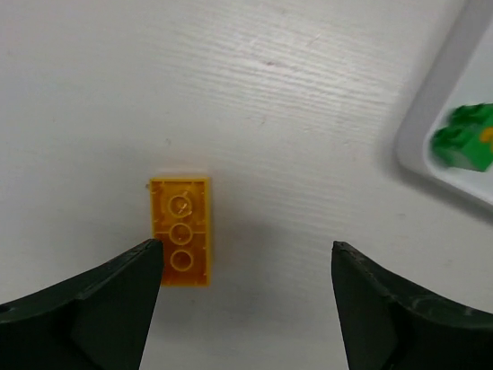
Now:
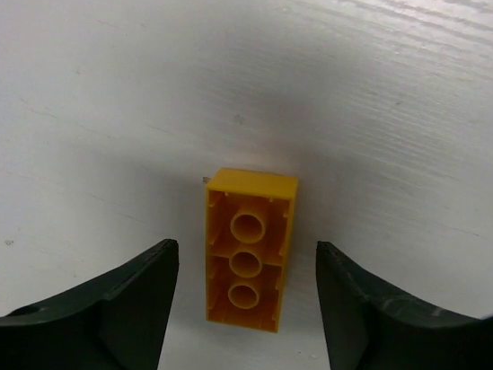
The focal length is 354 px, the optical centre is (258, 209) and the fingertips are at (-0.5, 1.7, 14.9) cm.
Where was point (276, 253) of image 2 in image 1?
[200, 223]
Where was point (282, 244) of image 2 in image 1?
[204, 216]
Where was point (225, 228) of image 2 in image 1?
[165, 210]
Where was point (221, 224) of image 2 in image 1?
[161, 208]
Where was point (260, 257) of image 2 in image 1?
[190, 227]
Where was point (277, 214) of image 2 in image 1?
[198, 195]
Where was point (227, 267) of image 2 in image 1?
[168, 239]
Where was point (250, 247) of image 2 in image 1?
[182, 220]
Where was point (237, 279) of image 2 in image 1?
[176, 247]
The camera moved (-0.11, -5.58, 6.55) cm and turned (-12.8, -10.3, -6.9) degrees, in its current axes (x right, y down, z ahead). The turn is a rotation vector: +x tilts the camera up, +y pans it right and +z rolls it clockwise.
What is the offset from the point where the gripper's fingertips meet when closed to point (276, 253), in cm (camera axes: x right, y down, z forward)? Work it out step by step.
In image 1: (200, 223)
Lens distortion: small
Without the rotation = (200, 223) rotated by (12.8, 10.3, 6.9) degrees = (267, 140)
Parallax in y = 140 − 253 = -113 px
Pixels from centre = 140 − 209 = -69 px
Depth = (focal length × move down − pixels from centre × move ahead) ÷ parallax = (354 × (-5.58) − (-69) × 6.55) ÷ (-113) = (-1975.32 − (-451.95)) ÷ (-113) = -1523.37 ÷ (-113) = 13.5 cm
Right of the camera = (x − centre x) × depth ÷ focal length = (276 − 258) × 13.5 ÷ 354 = 0.7 cm
Down from the camera = (y − centre y) × depth ÷ focal length = (253 − 209) × 13.5 ÷ 354 = 1.7 cm
Offset = (right, down, depth) − fingertips = (0.7, 1.7, 13.5) − (-0.5, 1.7, 14.9) = (1.2, 0.0, -1.4) cm
Between the fingers? maybe
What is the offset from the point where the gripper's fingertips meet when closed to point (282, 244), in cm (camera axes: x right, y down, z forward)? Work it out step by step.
In image 1: (204, 216)
Lens distortion: small
Without the rotation = (204, 216) rotated by (12.8, 10.3, 6.9) degrees = (272, 133)
Parallax in y = 133 − 244 = -111 px
Pixels from centre = 133 − 209 = -76 px
Depth = (focal length × move down − pixels from centre × move ahead) ÷ parallax = (354 × (-5.58) − (-76) × 6.55) ÷ (-111) = (-1975.32 − (-497.8)) ÷ (-111) = -1477.52 ÷ (-111) = 13.3 cm
Right of the camera = (x − centre x) × depth ÷ focal length = (282 − 258) × 13.3 ÷ 354 = 0.9 cm
Down from the camera = (y − centre y) × depth ÷ focal length = (244 − 209) × 13.3 ÷ 354 = 1.3 cm
Offset = (right, down, depth) − fingertips = (0.9, 1.3, 13.3) − (-0.5, 1.7, 14.9) = (1.4, -0.4, -1.6) cm
Between the fingers? maybe
